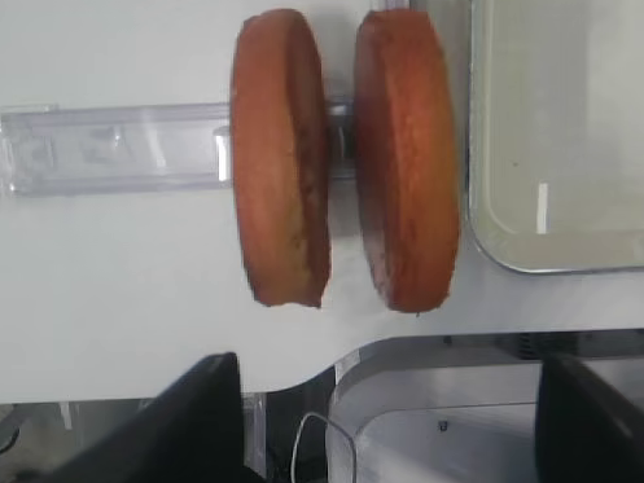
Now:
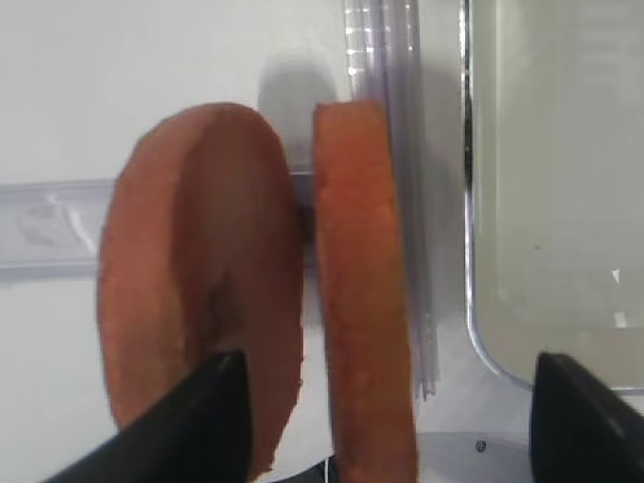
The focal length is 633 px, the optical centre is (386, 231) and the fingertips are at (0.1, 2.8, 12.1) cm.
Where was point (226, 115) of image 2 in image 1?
[298, 22]
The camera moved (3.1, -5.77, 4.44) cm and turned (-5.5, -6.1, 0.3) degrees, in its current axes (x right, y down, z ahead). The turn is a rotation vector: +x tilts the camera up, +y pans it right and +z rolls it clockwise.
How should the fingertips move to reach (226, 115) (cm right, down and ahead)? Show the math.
Match in image 1: (298, 22)
Lens distortion: small
Corrected for the turn = (298, 22) rotated by (5.5, 6.1, -0.3) degrees = (363, -45)
Disparity in y = -45 − 115 = -160 px
Pixels from centre = -45 − 231 = -276 px
Depth = (focal length × move down − pixels from centre × move ahead) ÷ disparity = (633 × (-5.77) − (-276) × 4.44) ÷ (-160) = (-3652.41 − (-1225.44)) ÷ (-160) = -2426.97 ÷ (-160) = 15.2 cm
Right of the camera = (x − centre x) × depth ÷ focal length = (226 − 386) × 15.2 ÷ 633 = -3.8 cm
Down from the camera = (y − centre y) × depth ÷ focal length = (115 − 231) × 15.2 ÷ 633 = -2.8 cm
Offset = (right, down, depth) − fingertips = (-3.8, -2.8, 15.2) − (0.1, 2.8, 12.1) = (-3.9, -5.6, 3.1) cm
Would closing now pinch that exact spot? no
